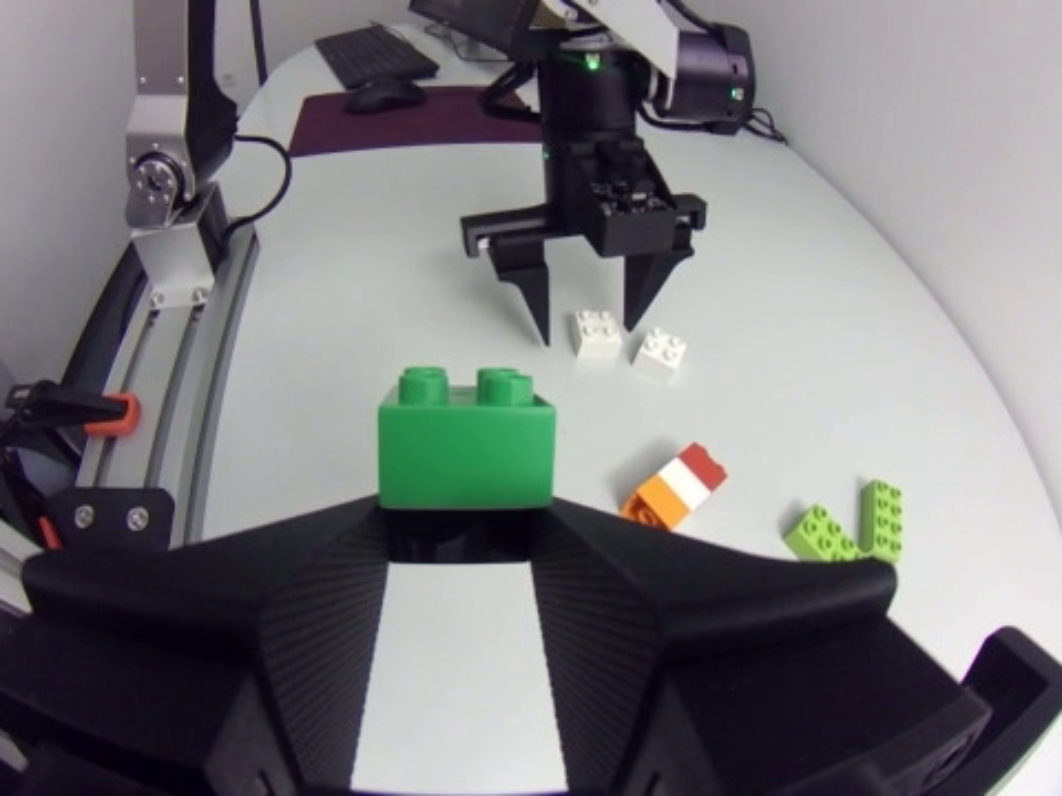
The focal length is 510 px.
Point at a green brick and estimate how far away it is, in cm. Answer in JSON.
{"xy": [467, 434], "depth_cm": 9.1}
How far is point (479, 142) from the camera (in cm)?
60.5
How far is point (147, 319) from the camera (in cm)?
32.3
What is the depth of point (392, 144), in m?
0.592
